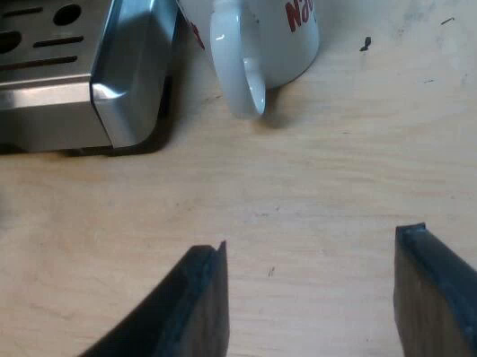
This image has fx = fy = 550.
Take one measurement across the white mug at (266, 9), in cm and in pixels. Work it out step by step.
Physical span ≈ 7.5 cm
Opposite edges: (190, 25), (312, 0)
Span in the image = √((312 − 190)² + (25 − 0)²) = 125 px
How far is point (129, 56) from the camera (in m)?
0.33
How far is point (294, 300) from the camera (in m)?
0.28
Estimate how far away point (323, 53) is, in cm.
36.6
